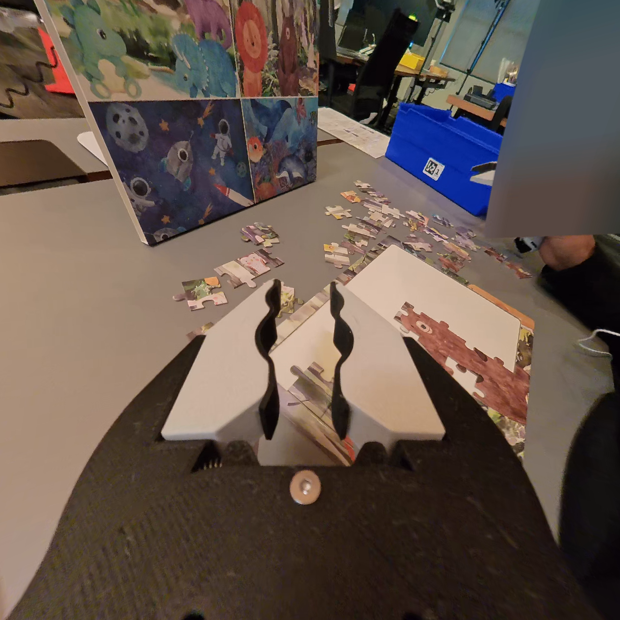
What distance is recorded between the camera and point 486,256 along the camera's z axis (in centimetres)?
41.4

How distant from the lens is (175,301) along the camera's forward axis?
22.2cm

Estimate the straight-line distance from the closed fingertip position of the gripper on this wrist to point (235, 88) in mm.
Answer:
257

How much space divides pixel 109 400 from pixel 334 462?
14.8 cm

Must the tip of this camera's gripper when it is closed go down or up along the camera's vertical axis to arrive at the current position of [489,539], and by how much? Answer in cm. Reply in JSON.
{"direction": "down", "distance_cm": 5.3}

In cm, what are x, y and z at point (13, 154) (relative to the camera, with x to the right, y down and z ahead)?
(-33.7, -17.7, 29.6)

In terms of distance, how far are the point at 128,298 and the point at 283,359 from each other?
0.447 ft

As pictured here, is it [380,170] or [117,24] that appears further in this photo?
[380,170]

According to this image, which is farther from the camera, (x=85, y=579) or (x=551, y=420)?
(x=551, y=420)

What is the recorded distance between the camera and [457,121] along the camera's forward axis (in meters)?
0.65

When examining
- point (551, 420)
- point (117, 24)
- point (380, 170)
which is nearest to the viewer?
point (117, 24)

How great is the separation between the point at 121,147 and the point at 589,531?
0.45 m

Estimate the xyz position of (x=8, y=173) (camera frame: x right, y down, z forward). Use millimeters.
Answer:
(-318, -144, 274)

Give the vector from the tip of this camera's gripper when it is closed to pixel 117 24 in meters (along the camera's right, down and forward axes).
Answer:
(-0.135, -0.185, 0.029)

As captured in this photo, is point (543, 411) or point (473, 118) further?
point (473, 118)

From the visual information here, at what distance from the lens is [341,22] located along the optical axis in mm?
4020

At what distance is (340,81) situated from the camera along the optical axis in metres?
2.10

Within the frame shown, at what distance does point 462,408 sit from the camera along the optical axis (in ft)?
0.23

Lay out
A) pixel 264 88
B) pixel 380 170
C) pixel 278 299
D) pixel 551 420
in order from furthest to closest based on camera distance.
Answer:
pixel 380 170 > pixel 264 88 > pixel 551 420 > pixel 278 299

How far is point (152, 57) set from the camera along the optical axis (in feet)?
0.67

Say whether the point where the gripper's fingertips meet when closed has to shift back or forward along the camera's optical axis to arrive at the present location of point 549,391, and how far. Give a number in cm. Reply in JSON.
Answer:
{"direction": "forward", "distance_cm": 10.5}

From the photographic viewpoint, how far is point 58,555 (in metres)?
0.04

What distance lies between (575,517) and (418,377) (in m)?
0.23

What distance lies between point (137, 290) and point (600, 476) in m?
0.41

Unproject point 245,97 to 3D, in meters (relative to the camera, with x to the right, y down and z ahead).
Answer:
(-0.070, -0.231, 0.283)

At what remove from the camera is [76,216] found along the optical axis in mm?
257

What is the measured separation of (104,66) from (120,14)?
0.121 feet
